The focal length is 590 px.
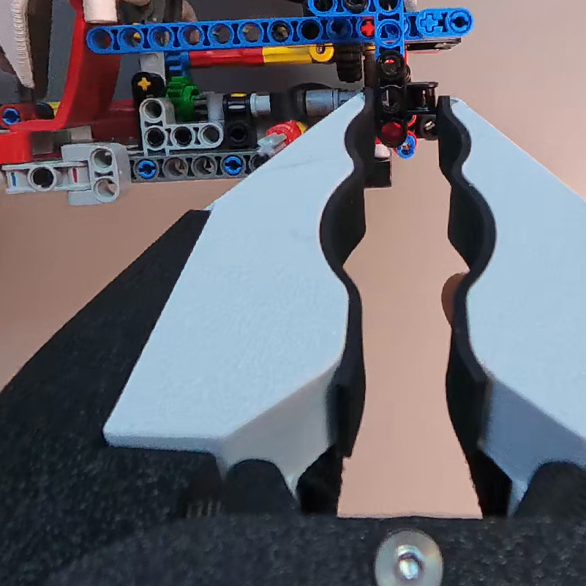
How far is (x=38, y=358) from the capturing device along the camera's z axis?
0.083 metres

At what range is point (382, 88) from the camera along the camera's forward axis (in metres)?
0.132

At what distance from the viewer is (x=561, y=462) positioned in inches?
2.44

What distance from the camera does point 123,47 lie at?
161mm

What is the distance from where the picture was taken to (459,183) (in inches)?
3.88
